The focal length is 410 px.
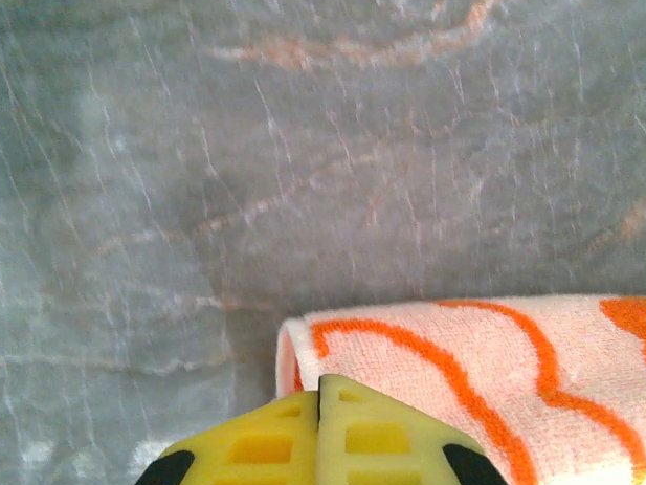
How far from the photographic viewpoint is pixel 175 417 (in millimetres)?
132

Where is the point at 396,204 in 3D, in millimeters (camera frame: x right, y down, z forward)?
(26, -14, 149)

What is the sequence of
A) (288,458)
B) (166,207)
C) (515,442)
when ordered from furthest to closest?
(166,207), (515,442), (288,458)

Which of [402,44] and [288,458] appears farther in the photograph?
[402,44]

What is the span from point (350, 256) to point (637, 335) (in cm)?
10.1

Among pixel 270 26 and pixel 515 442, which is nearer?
pixel 515 442

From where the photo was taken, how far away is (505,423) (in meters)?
0.11

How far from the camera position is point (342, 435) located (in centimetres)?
6.8

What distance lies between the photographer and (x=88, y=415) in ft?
0.41

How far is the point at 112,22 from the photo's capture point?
0.389ft

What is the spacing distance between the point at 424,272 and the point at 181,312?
87 millimetres

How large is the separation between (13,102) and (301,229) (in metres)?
0.09

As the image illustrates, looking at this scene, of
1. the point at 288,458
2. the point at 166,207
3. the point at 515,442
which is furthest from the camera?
the point at 166,207

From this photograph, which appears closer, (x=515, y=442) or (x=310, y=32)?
(x=515, y=442)

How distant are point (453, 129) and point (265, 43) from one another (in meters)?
0.07

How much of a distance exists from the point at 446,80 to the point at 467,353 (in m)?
0.10

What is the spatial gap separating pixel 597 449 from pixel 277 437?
0.09 meters

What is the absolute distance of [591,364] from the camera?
0.13 meters

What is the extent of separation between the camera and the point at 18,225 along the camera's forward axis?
0.379 feet

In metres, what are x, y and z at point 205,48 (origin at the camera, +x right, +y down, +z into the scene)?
(-0.036, -0.060, 0.126)

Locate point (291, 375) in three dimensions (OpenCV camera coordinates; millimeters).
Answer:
(-10, 42, 129)

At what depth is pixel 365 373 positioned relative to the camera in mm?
113

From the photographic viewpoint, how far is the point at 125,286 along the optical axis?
12.5cm
